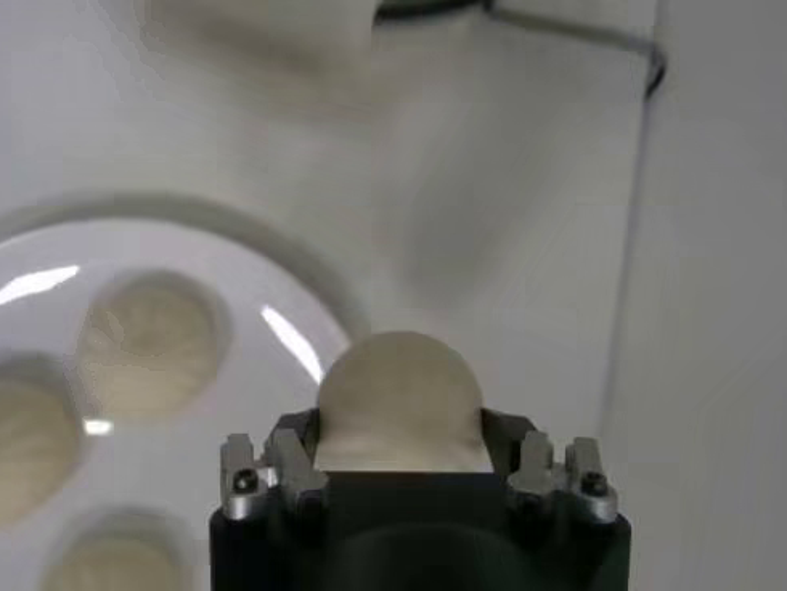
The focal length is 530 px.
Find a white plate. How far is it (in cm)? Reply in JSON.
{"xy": [5, 302], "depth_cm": 31.8}
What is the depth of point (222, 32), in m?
0.38
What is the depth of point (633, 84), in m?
0.49
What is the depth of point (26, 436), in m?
0.33
